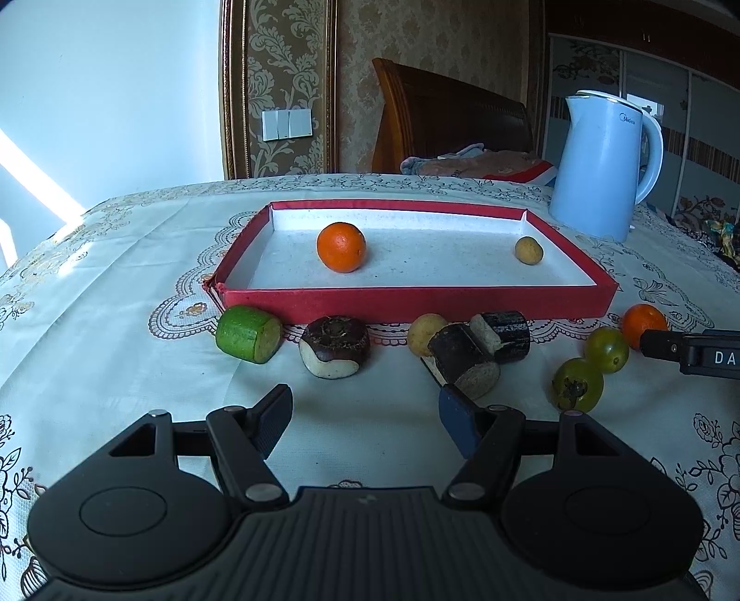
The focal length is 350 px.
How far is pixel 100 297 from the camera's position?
26.2 cm

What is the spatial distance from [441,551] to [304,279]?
26.3 centimetres

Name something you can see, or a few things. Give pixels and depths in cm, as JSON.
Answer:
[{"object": "blue kettle", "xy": [601, 167], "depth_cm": 39.9}, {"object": "wooden chair", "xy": [444, 125], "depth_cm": 136.2}, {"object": "dark brown fruit", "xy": [334, 346], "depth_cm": 19.1}, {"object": "red tray", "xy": [416, 303], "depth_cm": 22.9}, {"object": "small tan fruit", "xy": [528, 250], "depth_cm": 31.9}, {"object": "yellow fruit", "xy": [423, 333], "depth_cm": 20.2}]

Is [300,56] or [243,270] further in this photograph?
[300,56]

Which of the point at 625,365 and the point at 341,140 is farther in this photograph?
the point at 341,140

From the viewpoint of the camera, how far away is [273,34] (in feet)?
2.363

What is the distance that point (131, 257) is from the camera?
1.091 feet

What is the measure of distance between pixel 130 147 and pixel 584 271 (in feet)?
3.137

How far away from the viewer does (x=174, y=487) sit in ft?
0.182

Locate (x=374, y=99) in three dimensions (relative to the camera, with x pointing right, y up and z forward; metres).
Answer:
(0.041, 0.810, 1.170)

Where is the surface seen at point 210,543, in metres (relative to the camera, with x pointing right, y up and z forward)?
(-0.026, -0.039, 0.044)

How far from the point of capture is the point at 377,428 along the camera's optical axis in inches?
6.59

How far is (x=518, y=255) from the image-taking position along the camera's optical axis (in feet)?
1.077

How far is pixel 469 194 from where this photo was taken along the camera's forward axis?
1.830 feet

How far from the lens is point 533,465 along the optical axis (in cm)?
14.7

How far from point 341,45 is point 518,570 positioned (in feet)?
4.333

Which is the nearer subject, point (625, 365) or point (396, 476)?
point (396, 476)

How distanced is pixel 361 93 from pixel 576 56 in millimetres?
3048
